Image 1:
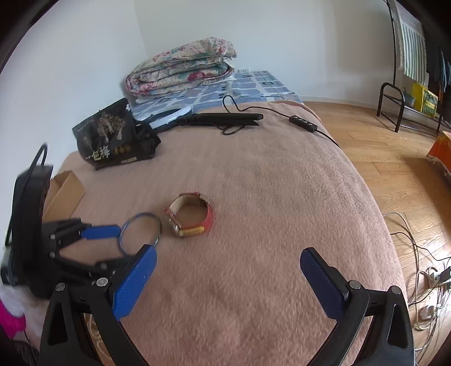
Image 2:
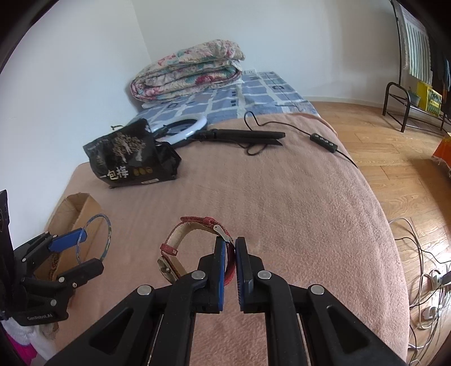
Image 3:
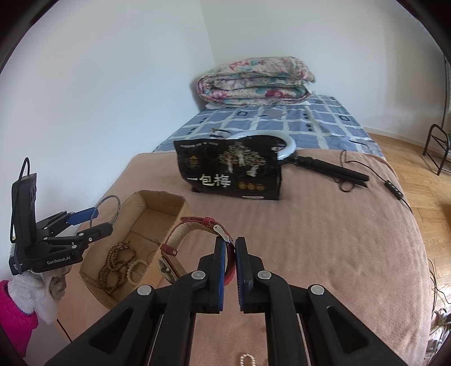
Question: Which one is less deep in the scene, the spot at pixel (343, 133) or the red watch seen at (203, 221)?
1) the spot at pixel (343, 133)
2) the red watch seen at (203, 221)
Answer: 2)

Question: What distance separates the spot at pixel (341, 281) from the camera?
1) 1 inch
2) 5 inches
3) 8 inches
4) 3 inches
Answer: 3)

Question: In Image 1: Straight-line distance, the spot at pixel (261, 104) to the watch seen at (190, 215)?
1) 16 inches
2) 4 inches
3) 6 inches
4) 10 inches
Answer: 1)

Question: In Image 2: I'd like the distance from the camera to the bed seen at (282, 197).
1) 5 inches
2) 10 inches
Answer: 2)

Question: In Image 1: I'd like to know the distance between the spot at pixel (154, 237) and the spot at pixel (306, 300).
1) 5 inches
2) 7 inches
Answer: 2)

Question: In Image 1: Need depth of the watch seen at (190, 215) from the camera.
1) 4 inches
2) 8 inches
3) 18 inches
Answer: 2)

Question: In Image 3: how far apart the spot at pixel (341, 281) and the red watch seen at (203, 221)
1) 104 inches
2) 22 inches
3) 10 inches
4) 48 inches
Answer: 3)

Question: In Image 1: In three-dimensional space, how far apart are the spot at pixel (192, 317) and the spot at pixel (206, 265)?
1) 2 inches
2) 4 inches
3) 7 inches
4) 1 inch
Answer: 1)

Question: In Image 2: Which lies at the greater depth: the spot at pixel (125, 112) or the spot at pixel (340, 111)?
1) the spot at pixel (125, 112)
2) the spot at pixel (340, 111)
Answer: 2)

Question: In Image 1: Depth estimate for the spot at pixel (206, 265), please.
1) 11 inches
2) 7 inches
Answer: 2)

